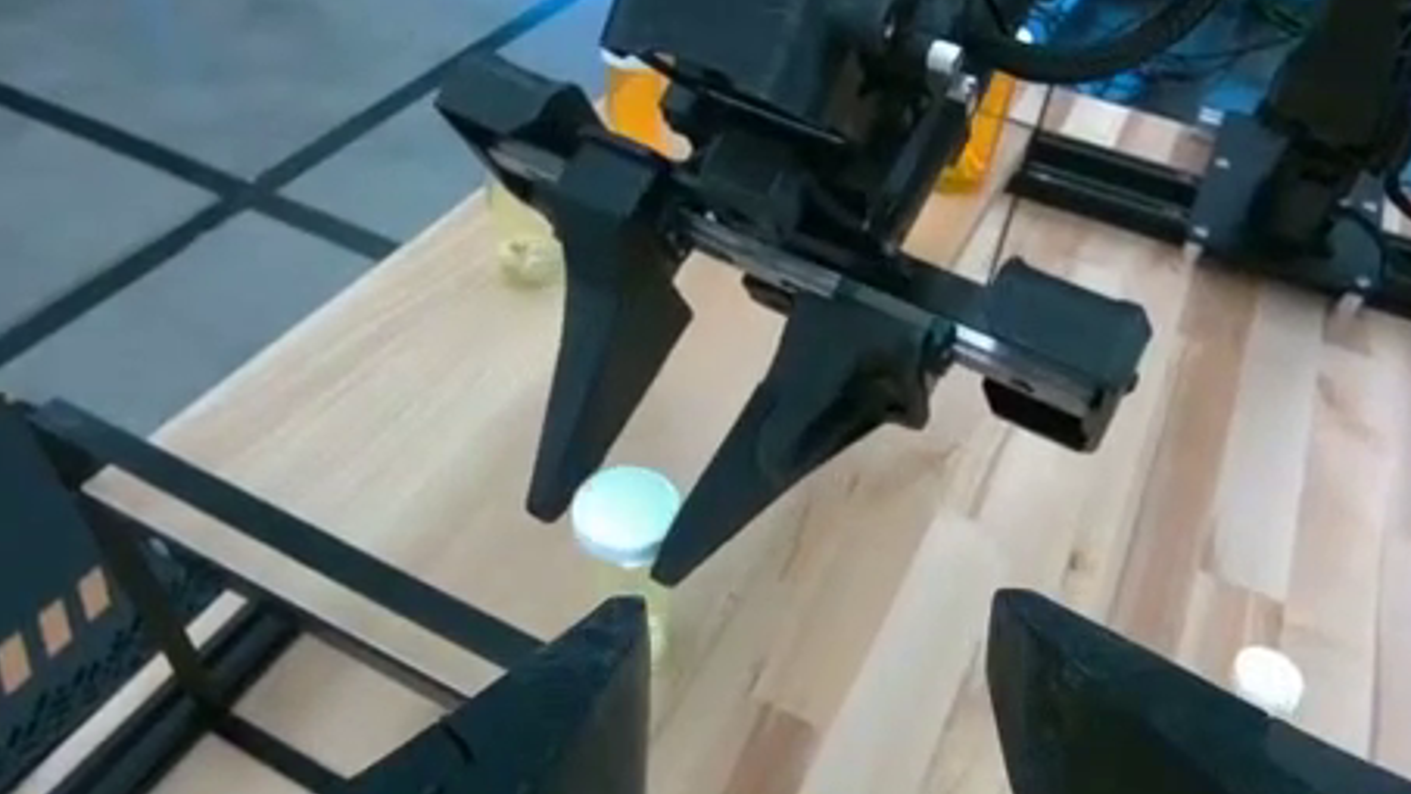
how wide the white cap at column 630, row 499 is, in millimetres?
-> 23 millimetres.
